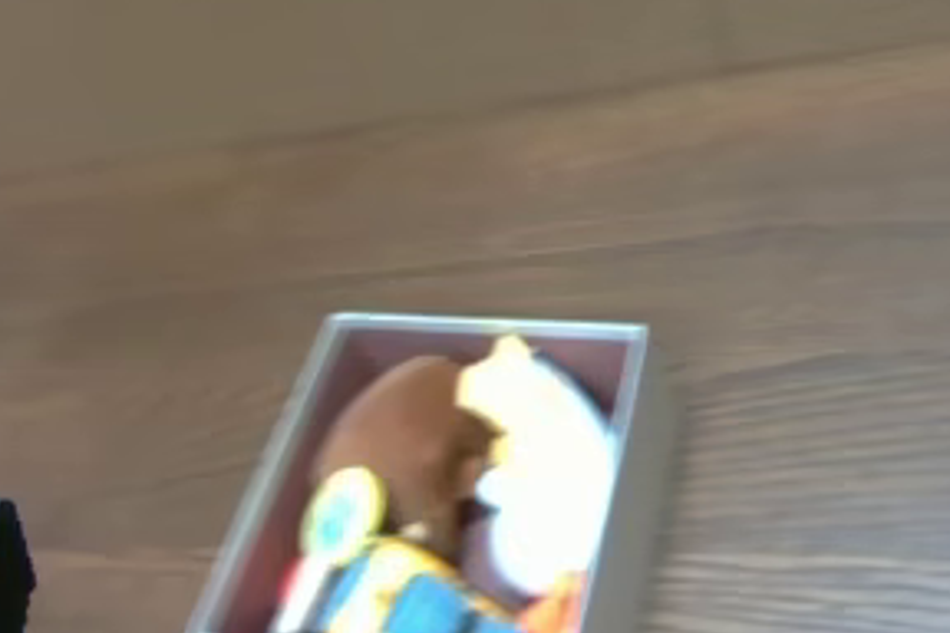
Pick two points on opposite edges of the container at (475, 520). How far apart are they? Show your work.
Real span ≈ 21.2 cm
Endpoints: (253, 479), (652, 554)
Apparent span = √((652 - 253)² + (554 - 479)²) = 406 px
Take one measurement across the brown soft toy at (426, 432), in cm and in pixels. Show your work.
Real span ≈ 8.0 cm
Endpoints: (387, 503), (461, 371)
Apparent span = √((461 - 387)² + (503 - 371)²) = 151 px
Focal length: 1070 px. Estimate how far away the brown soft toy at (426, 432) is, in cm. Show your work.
Distance from the camera = focal length × real span / apparent span = 1070 × 8.0 / 151 = 56.7 cm
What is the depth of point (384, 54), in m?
0.845
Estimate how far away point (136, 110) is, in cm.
94.3
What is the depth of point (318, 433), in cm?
59.8
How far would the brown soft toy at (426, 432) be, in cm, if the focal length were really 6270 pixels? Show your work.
Distance from the camera = focal length × real span / apparent span = 6270 × 8.0 / 151 = 332.2 cm
